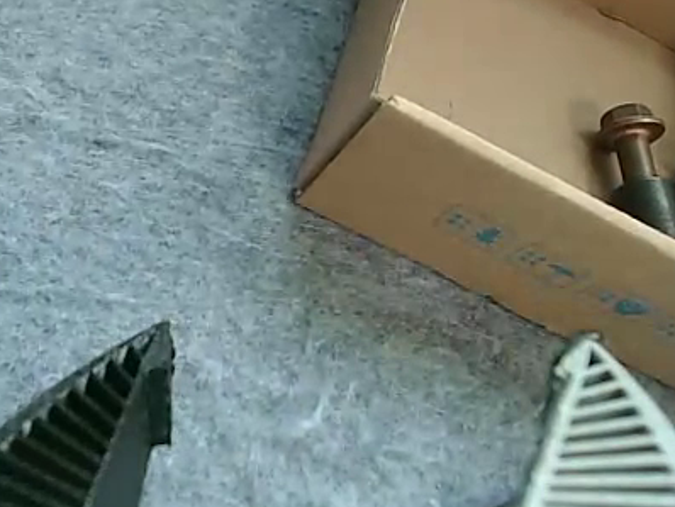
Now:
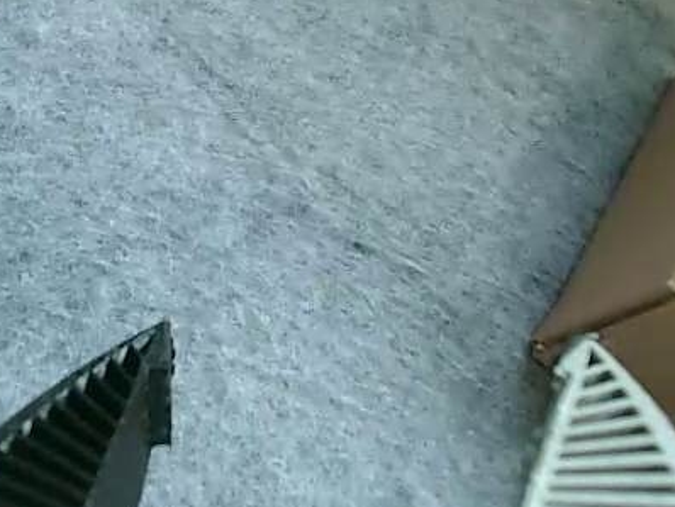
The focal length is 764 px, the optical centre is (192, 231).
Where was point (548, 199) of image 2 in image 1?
[287, 49]
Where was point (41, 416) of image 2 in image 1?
on the gripper
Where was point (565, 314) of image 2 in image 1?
[315, 153]
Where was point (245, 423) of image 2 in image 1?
[10, 348]
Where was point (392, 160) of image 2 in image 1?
[119, 48]
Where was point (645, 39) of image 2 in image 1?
out of view
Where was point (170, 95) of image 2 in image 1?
out of view
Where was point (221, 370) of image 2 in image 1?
out of view
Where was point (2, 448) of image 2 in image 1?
on the gripper
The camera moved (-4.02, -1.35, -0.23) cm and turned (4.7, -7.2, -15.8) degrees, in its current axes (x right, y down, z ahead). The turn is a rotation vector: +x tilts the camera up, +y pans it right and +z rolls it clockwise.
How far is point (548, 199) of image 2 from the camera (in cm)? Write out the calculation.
Same point in image 1: (287, 49)
Lens distortion: small
Without the rotation = (287, 49) rotated by (-4.7, 7.2, 15.8) degrees = (422, 156)
Parallax in x = 422 − 548 = -126 px
Pixels from centre = 422 − 192 = 230 px
Depth = (focal length × move right − pixels from centre × move ahead) ÷ parallax = (764 × (-4.02) − 230 × (-0.23)) ÷ (-126) = (-3071.28 − (-52.9)) ÷ (-126) = -3018.38 ÷ (-126) = 24.0 cm
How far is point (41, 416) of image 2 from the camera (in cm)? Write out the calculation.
Same point in image 1: it moves with the camera, so can't triangulate
Depth ≈ 10.7 cm
